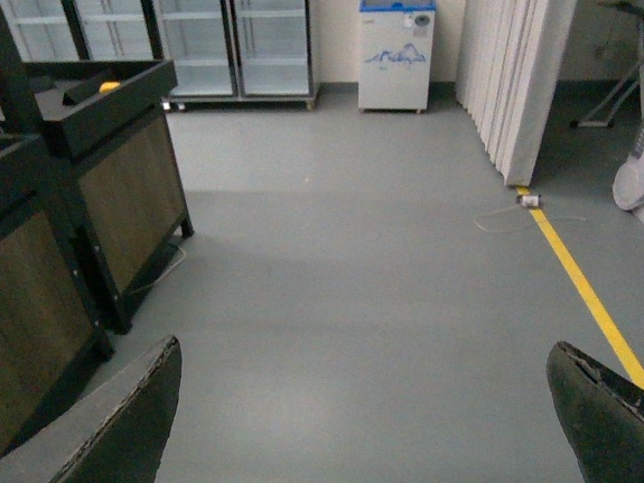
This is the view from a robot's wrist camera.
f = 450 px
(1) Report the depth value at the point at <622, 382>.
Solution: It's roughly 8.1 centimeters from the lens.
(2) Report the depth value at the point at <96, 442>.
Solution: It's roughly 6.8 centimeters from the lens.
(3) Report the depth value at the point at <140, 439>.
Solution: It's roughly 8.1 centimeters from the lens.
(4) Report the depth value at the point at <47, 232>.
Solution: It's roughly 109.3 centimeters from the lens.
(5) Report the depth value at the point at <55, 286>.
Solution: It's roughly 111.5 centimeters from the lens.
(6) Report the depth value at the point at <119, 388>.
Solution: It's roughly 7.8 centimeters from the lens.
